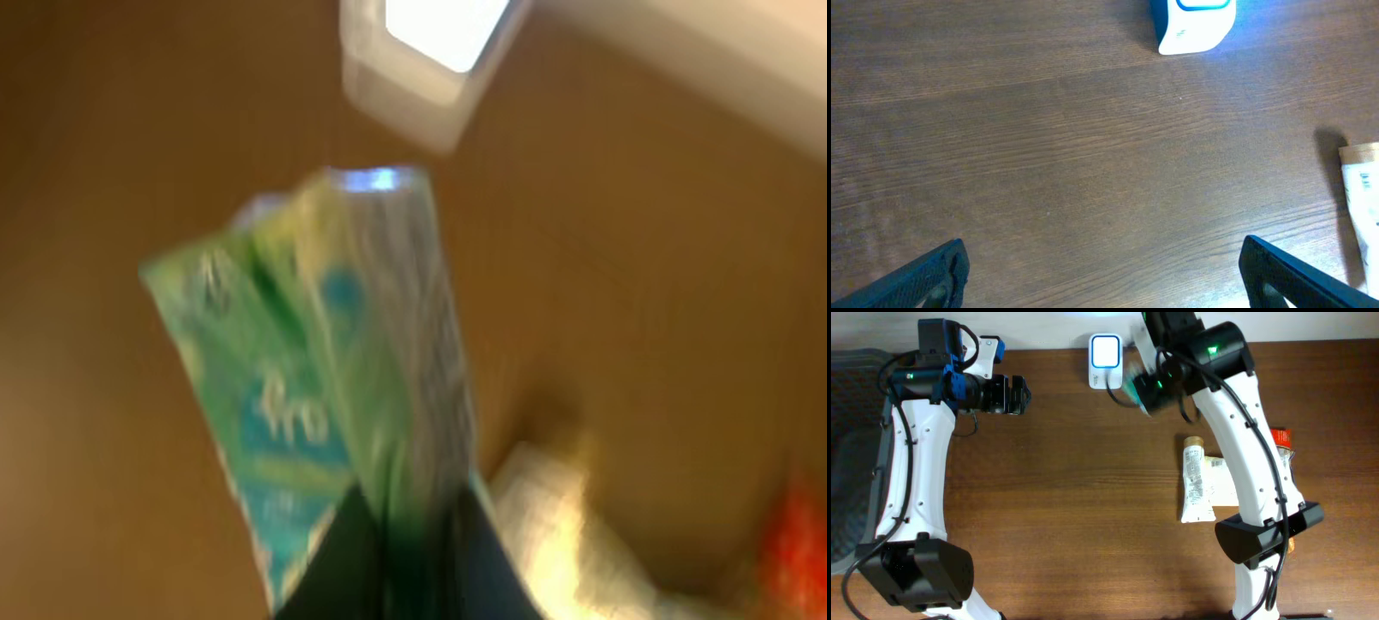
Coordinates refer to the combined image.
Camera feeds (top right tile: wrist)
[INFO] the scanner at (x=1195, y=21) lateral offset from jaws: 11 cm right
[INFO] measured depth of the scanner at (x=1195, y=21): 33 cm
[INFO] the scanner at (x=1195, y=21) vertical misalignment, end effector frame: 7 cm up
